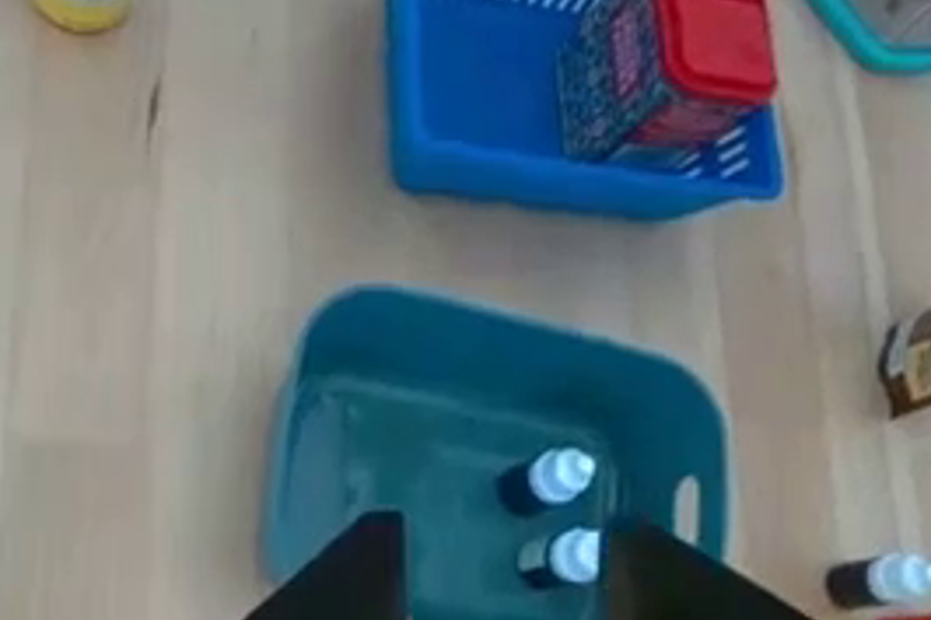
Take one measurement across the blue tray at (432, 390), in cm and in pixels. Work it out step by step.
True size ≈ 15.7 cm
Edges: (278, 419), (721, 537)
Size in pixels = √((721 − 278)² + (537 − 419)²) = 458 px
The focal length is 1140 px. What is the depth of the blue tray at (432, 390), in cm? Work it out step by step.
Depth = focal length × true size ÷ size in pixels = 1140 × 15.7 ÷ 458 = 39.1 cm
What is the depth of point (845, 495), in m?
0.48
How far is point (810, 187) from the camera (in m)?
0.52
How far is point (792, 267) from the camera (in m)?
0.50
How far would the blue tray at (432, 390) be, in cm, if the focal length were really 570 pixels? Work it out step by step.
Depth = focal length × true size ÷ size in pixels = 570 × 15.7 ÷ 458 = 19.5 cm
